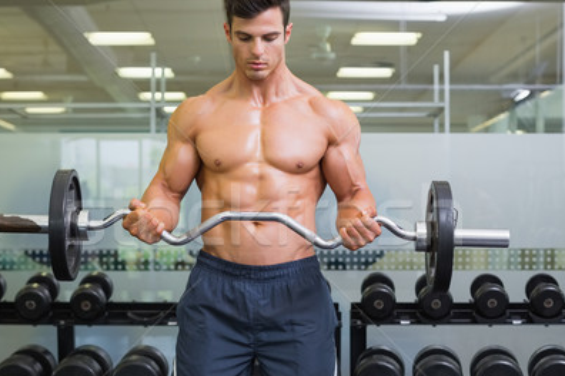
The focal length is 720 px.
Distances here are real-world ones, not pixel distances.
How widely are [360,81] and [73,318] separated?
6.01 ft

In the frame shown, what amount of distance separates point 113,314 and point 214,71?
1.41 meters

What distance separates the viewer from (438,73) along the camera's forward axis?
12.0ft

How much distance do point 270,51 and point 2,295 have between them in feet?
6.37

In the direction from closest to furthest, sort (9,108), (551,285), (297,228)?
(297,228), (551,285), (9,108)

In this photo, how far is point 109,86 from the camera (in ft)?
11.8

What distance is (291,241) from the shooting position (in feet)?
5.59

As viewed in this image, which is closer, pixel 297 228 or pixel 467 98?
pixel 297 228

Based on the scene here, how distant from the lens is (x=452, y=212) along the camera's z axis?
5.16ft

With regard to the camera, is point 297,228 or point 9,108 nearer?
point 297,228

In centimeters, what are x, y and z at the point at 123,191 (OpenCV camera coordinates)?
(-79, 2, 356)

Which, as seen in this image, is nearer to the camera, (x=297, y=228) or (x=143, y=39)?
(x=297, y=228)

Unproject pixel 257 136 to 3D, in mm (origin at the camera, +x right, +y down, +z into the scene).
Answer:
(-60, -123, 1718)

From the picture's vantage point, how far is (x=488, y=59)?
3.68 metres

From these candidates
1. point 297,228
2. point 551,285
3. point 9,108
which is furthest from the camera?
point 9,108

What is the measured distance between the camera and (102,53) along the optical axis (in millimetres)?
3635

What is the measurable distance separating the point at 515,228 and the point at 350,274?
0.85 meters

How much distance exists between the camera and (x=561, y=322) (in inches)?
111

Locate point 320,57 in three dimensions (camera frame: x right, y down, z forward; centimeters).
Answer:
(19, -66, 369)

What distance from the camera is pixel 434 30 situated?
12.1 ft

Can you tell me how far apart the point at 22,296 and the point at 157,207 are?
4.25 feet

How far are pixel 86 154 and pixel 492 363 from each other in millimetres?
2149

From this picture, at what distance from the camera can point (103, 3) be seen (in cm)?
364
